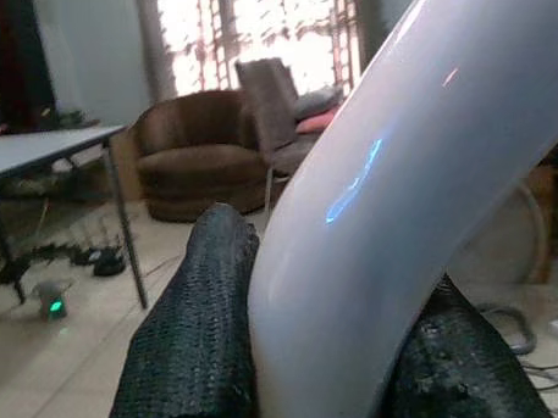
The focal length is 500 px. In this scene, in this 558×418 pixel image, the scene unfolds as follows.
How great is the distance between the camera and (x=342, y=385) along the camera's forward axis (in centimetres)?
6.3

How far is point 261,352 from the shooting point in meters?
0.067

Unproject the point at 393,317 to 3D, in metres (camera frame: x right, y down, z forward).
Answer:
(0.014, 0.013, 0.063)

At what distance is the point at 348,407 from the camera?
6.4cm

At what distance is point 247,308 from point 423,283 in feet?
0.080

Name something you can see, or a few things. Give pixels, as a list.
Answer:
- white curved grip (414, 149)

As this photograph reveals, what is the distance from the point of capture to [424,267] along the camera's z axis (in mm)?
63

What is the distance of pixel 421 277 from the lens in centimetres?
6.3

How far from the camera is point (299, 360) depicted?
6.5 cm

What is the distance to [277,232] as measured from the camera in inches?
2.81

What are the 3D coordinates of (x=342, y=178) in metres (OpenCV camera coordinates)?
(0.008, -0.004, 0.064)

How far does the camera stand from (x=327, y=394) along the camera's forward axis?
0.210ft
